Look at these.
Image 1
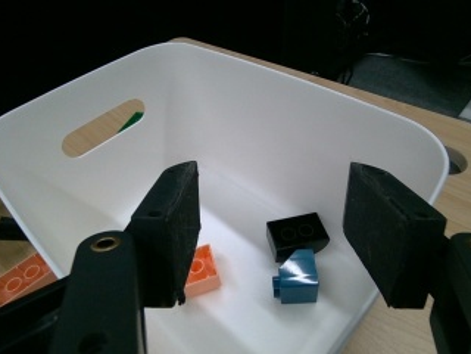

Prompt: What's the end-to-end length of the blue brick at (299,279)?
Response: 1.6in

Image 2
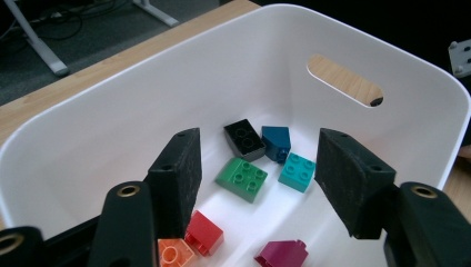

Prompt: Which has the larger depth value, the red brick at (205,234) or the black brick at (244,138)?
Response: the black brick

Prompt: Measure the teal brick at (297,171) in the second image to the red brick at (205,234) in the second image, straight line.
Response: 4.6in

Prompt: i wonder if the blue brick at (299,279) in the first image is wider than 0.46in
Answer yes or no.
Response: yes

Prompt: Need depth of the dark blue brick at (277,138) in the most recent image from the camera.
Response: 10.7in

